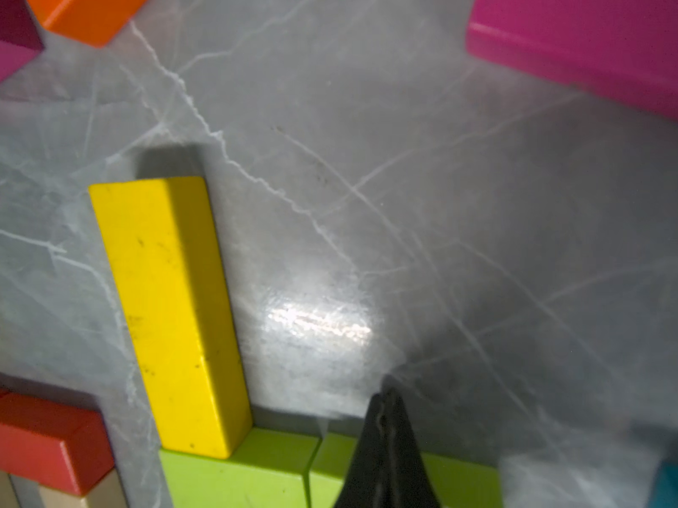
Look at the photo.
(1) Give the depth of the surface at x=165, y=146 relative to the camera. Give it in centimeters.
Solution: 10.0 cm
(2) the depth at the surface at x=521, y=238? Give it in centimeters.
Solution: 6.9 cm
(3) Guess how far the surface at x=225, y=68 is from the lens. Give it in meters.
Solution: 0.086 m
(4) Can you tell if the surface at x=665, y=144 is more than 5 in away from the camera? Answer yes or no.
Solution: no
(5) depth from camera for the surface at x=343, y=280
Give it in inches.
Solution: 3.5 in
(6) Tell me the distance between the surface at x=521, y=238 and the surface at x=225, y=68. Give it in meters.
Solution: 0.094 m
